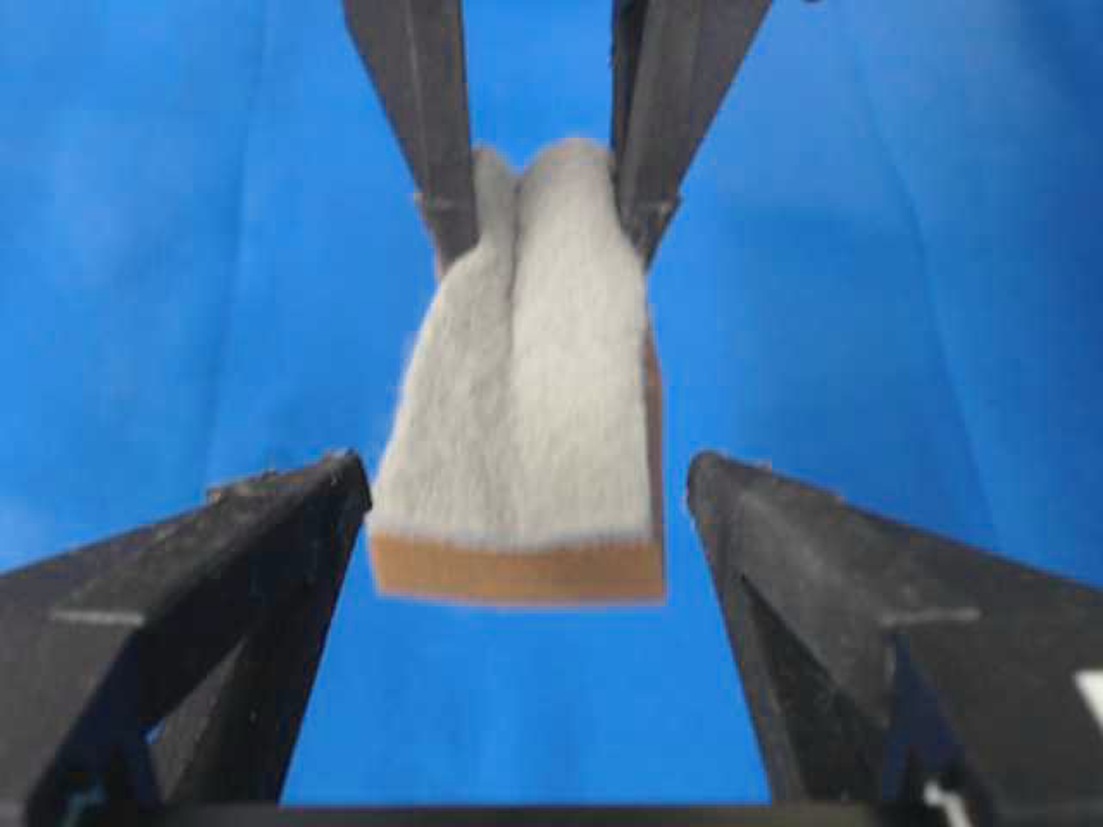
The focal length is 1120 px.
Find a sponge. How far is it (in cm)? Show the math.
Pixel: (526, 433)
Edge pixels: (404, 378), (648, 370)
Size in the image = √((648 - 404)² + (378 - 370)²) = 244 px
Physical size ≈ 5.0 cm
Depth = focal length × physical size / size in the image = 1120 × 5.0 / 244 = 23.0 cm
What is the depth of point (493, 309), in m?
0.243
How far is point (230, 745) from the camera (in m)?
0.121
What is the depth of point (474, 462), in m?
0.219
